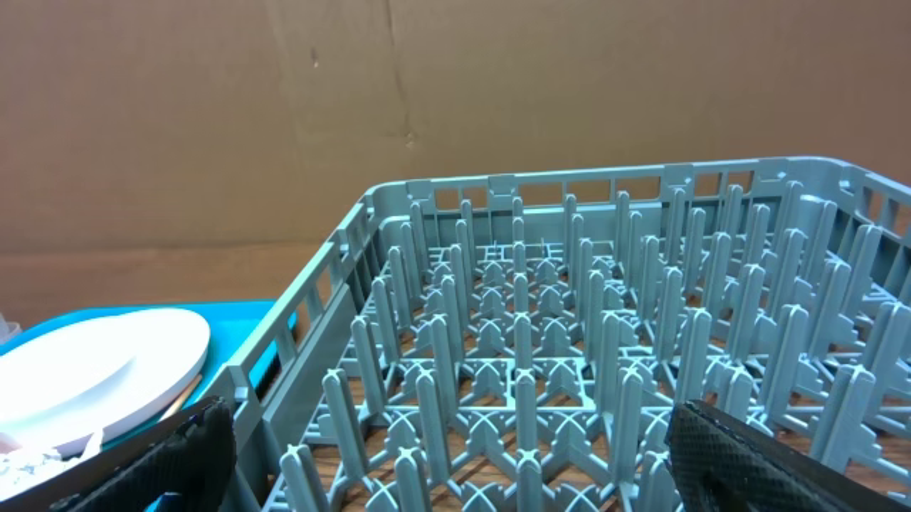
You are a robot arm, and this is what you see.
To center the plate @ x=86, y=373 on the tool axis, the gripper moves 280 millimetres to the left and 156 millimetres down.
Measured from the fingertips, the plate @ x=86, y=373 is 380 millimetres away.
